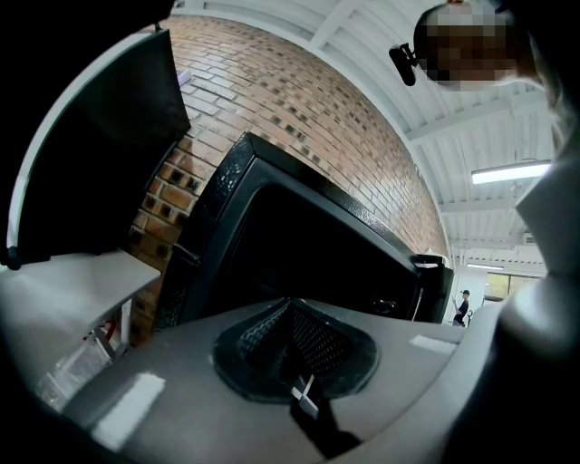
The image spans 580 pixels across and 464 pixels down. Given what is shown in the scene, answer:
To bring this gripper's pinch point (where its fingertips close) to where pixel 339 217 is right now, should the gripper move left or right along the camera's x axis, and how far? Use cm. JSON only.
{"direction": "right", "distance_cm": 3.8}

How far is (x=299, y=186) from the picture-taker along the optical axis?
0.364ft

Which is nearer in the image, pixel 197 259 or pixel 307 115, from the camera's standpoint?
pixel 197 259

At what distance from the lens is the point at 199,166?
0.39 meters

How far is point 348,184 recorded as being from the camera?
66.1 centimetres

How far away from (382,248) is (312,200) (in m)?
0.11

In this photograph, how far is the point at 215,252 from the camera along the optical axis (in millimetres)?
87

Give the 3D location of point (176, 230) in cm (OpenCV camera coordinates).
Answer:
(-36.5, -0.1, 36.5)

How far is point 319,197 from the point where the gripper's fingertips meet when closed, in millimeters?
86

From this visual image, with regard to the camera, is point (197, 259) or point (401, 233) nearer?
point (197, 259)

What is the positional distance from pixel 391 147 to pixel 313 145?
2.895ft

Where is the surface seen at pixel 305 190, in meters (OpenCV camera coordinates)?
(0.013, -0.034, 0.113)

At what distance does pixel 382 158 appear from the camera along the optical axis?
32.46 inches

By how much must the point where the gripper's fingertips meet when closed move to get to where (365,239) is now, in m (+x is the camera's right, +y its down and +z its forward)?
(0.074, -0.044, 0.028)

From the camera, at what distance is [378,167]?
0.79 m

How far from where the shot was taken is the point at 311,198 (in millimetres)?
114

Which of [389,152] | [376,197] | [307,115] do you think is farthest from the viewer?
[389,152]

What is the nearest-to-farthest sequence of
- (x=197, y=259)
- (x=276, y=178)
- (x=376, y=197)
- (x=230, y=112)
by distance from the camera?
(x=197, y=259), (x=276, y=178), (x=230, y=112), (x=376, y=197)

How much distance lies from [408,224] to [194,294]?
4.658 feet

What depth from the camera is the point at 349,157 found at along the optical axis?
0.67 metres

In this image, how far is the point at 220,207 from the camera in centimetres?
8.9

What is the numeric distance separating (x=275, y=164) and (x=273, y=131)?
1.763 feet

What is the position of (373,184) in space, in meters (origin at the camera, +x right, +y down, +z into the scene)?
(0.526, -0.293, 0.757)

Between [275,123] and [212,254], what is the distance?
0.63 metres

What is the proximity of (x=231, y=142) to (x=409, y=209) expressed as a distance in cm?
140.7

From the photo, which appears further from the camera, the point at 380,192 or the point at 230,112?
the point at 380,192

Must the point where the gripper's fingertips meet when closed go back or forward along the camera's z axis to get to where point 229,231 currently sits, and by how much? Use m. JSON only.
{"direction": "back", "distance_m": 0.019}
